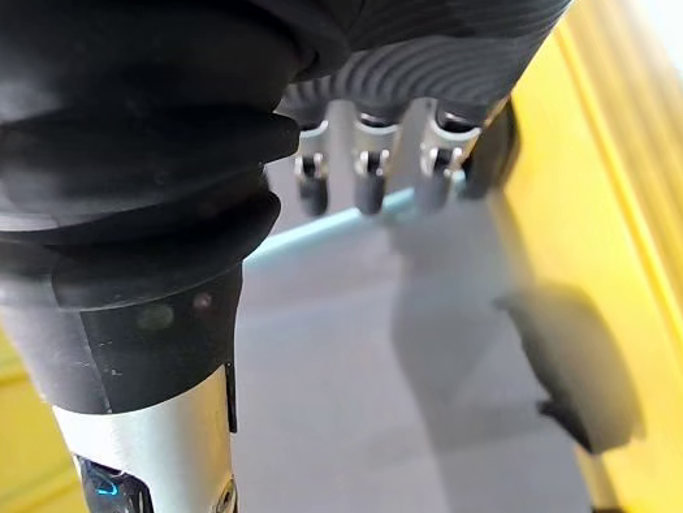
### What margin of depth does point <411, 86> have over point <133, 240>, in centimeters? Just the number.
4.6

